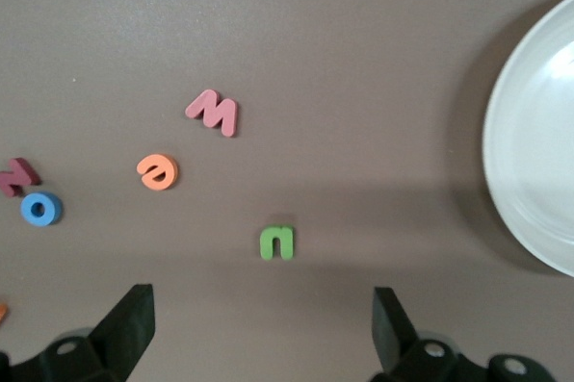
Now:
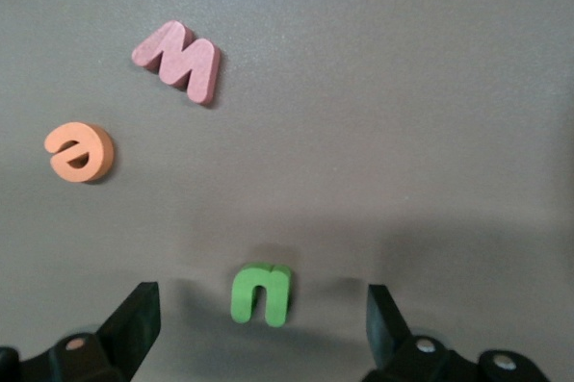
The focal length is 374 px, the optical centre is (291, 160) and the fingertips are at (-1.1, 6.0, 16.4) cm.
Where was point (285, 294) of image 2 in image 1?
[291, 241]
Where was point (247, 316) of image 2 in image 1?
[270, 255]
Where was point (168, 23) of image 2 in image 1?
[205, 91]
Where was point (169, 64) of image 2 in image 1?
[209, 115]
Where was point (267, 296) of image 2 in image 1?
[280, 243]
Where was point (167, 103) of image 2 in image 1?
[208, 137]
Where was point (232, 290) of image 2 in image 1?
[260, 241]
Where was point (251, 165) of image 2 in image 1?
[264, 168]
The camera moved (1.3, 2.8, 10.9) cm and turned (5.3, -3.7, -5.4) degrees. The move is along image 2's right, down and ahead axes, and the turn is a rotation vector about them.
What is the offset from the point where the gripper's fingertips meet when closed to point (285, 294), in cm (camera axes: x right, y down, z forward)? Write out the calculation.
In image 1: (291, 241)
Lens distortion: small
Without the rotation = (291, 241) rotated by (-5.3, 3.7, 5.4) degrees = (306, 279)
Disparity in x = 306 − 285 = 21 px
Pixels from centre = 306 − 291 = 15 px
Depth = (focal length × move right − pixels from centre × move ahead) / disparity = (374 × 1.3 − 15 × 10.9) / 21 = (486.2 − 163.5) / 21 = 322.7 / 21 = 15.4 cm
Right of the camera = (x − centre x) × depth / focal length = (285 − 291) × 15.4 / 374 = -0.2 cm
Down from the camera = (y − centre y) × depth / focal length = (294 − 160) × 15.4 / 374 = 5.5 cm
From the fingertips = (right, down, depth) − fingertips = (-0.2, 5.5, 15.4) − (-1.1, 6.0, 16.4) = (0.9, -0.5, -1.0) cm
Is that point where the fingertips would close? yes
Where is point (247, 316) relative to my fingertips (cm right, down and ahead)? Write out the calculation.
In image 1: (270, 255)
Lens distortion: small
Without the rotation = (270, 255) rotated by (-5.3, 3.7, 5.4) degrees = (283, 291)
Disparity in x = 283 − 247 = 36 px
Pixels from centre = 283 − 291 = -8 px
Depth = (focal length × move right − pixels from centre × move ahead) / disparity = (374 × 1.3 − (-8) × 10.9) / 36 = (486.2 − (-87.2)) / 36 = 573.4 / 36 = 15.9 cm
Right of the camera = (x − centre x) × depth / focal length = (247 − 291) × 15.9 / 374 = -1.9 cm
Down from the camera = (y − centre y) × depth / focal length = (316 − 160) × 15.9 / 374 = 6.6 cm
From the fingertips = (right, down, depth) − fingertips = (-1.9, 6.6, 15.9) − (-1.1, 6.0, 16.4) = (-0.8, 0.6, -0.5) cm
Is that point where the fingertips would close? yes
